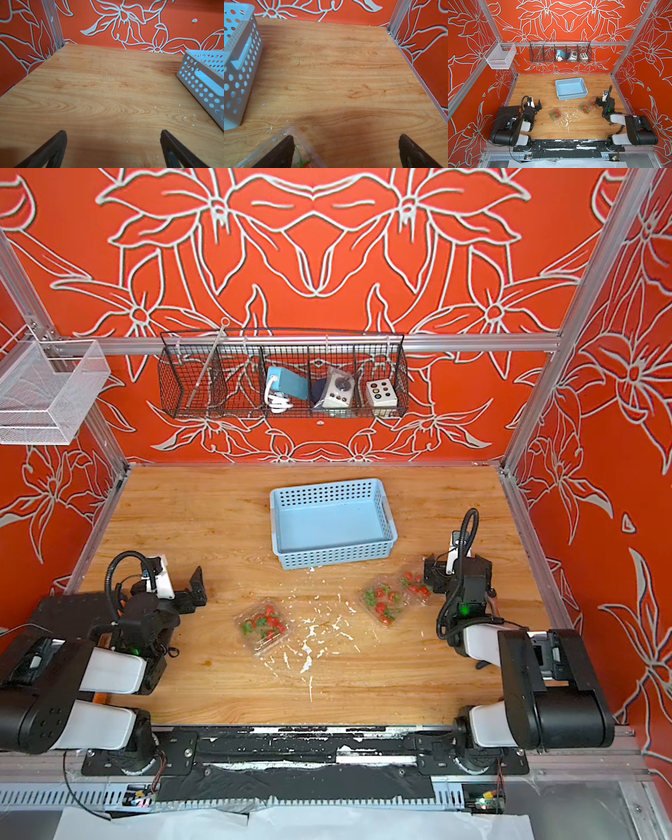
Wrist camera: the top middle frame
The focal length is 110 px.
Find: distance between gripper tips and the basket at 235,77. 18 centimeters
